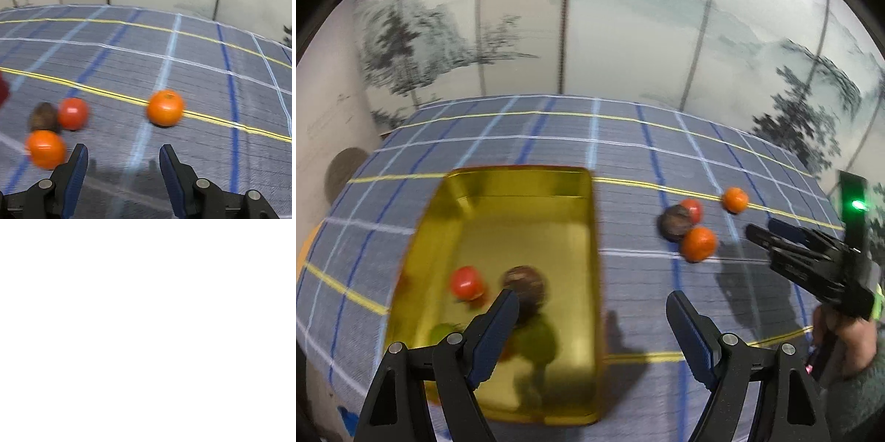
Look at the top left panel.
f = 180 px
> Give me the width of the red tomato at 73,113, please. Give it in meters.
The red tomato at 73,113: about 0.033 meters.
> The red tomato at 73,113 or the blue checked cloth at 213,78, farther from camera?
The blue checked cloth is the more distant one.
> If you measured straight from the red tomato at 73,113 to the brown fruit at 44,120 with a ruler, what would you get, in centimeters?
They're about 3.1 centimeters apart.
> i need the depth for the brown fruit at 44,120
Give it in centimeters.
Its depth is about 17.0 centimeters.
